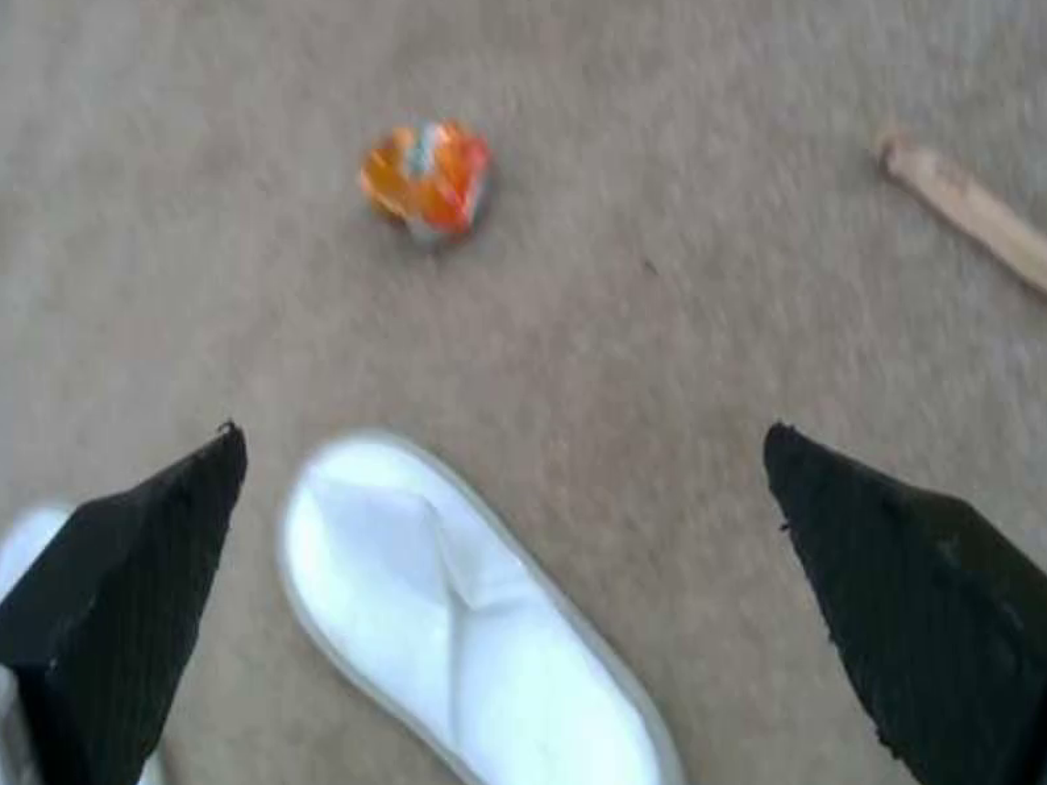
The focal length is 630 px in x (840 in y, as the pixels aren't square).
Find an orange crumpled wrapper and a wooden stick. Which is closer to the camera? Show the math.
Orange crumpled wrapper: pixel (428, 179), depth ~ 44.3 cm
Wooden stick: pixel (984, 225), depth ~ 31.8 cm
Depths: 31.8 < 44.3
Closer: wooden stick
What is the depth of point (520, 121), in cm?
46.5
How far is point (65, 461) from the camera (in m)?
0.51
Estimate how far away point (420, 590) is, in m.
0.33
